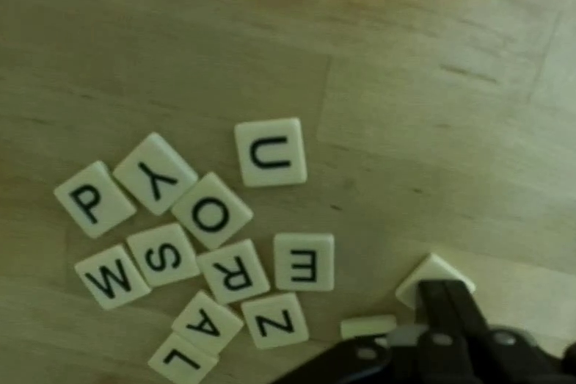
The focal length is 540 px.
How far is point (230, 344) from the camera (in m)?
0.189
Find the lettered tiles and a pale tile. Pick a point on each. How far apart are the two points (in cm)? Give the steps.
Lettered tiles: pixel (233, 272), depth ≈ 17.1 cm
Pale tile: pixel (433, 267), depth ≈ 17.1 cm
Difference across the image ≈ 6.3 cm
Depth difference = 17.1 - 17.1 = 0.0 cm
Straight-line distance = sqrt(difference across the image^2 + depth difference^2) = sqrt(6.3^2 + 0.0^2) = 6.3 cm
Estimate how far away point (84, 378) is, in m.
0.199
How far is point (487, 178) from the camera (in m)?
0.158
